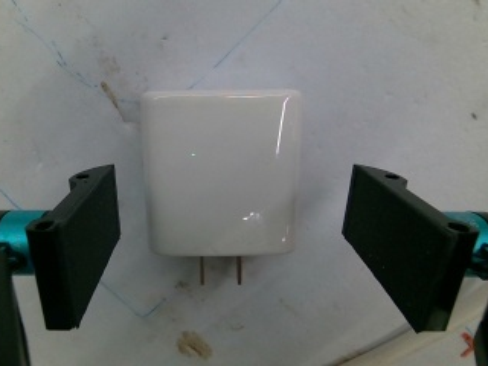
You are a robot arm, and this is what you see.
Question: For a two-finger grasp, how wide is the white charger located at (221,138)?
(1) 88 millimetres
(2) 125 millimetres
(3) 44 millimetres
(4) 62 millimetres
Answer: (3)

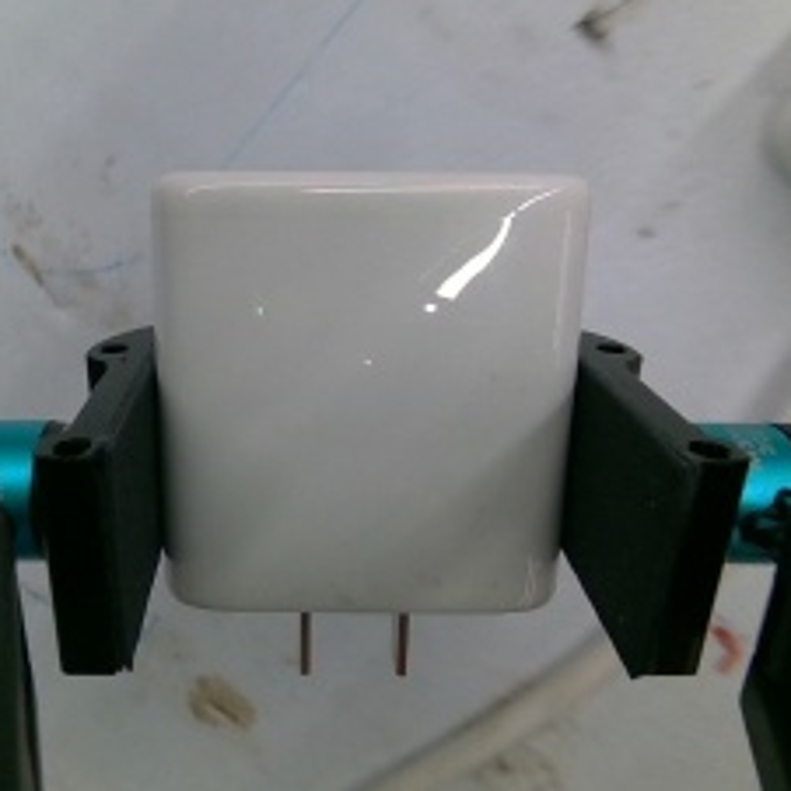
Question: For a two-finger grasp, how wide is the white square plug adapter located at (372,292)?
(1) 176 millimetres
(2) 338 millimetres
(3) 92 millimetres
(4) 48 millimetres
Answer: (4)

